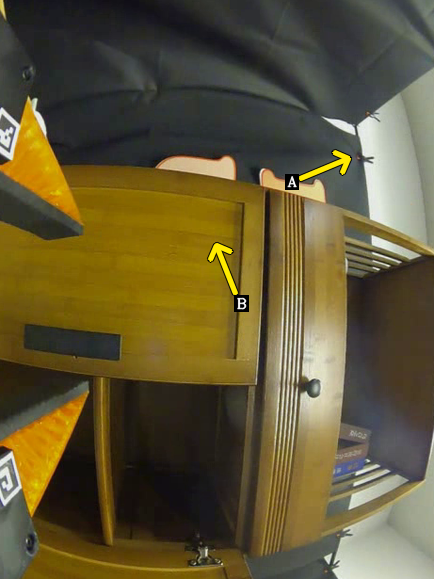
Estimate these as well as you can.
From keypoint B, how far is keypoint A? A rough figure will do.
Best guess: 117 centimeters.

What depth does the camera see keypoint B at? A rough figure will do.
That's 41 centimeters.

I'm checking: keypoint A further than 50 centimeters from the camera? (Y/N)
Y

